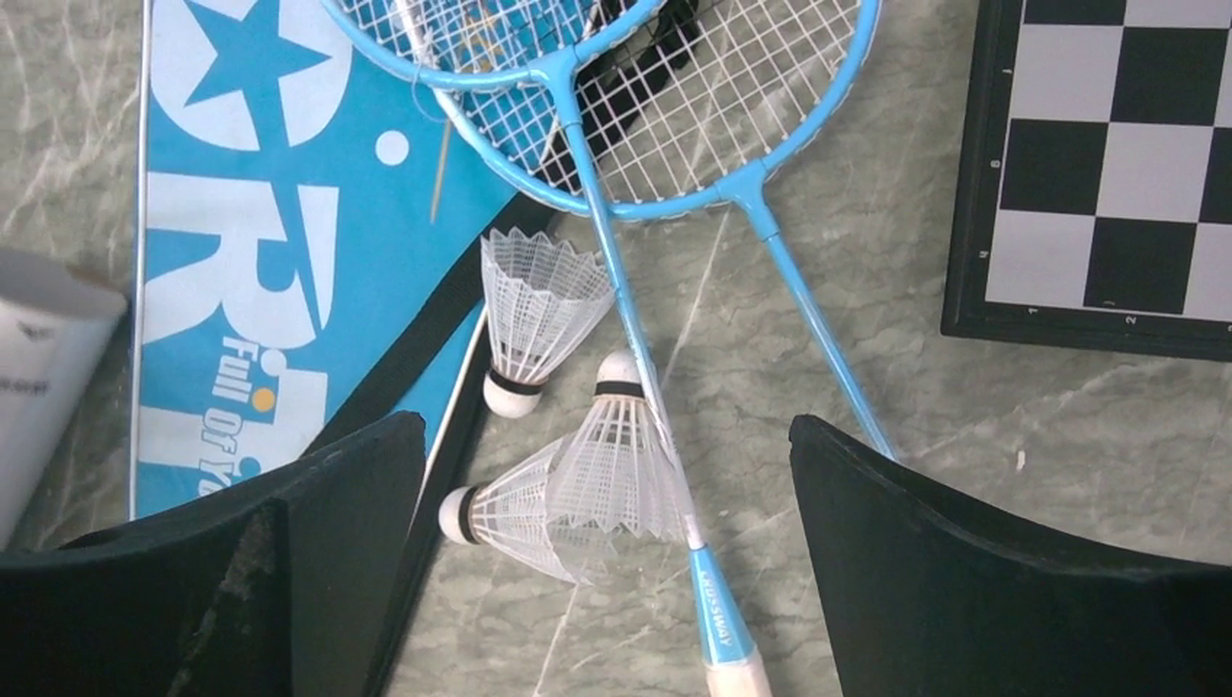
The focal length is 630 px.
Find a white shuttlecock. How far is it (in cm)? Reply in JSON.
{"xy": [549, 296], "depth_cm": 23.5}
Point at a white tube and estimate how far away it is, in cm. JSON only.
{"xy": [61, 311], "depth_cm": 29.1}
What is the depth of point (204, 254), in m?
0.305
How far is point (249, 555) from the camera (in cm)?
8.1
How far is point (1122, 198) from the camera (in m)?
0.240
